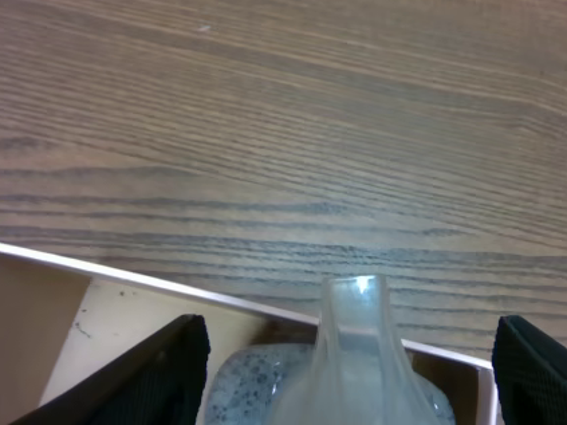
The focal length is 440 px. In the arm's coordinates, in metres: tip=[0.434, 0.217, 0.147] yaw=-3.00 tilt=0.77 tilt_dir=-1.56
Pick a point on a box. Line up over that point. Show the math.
Box: at (32, 315)
Going straight down, the gripper lands at: (307, 335)
Offset right in the image ≈ -0.122 m
Offset up in the image ≈ 0.006 m
Image right, in the arm's axes = (cos(yaw), sin(yaw)) = (cos(-3.00), sin(-3.00)) = (-0.990, -0.141)
Image up, in the arm's axes = (-sin(yaw), cos(yaw)) = (0.141, -0.990)
Move = offset right × image right + offset up × image up = -0.122 × (-0.990, -0.141) + 0.006 × (0.141, -0.990) = (0.122, 0.011) m
New position = tip + move = (0.434, 0.217) + (0.122, 0.011) = (0.556, 0.228) m
Distance to move = √(0.122² + 0.011²) = 0.122 m
Already lined up (within 0.02 m)? 0.122 ≥ 0.02, so no
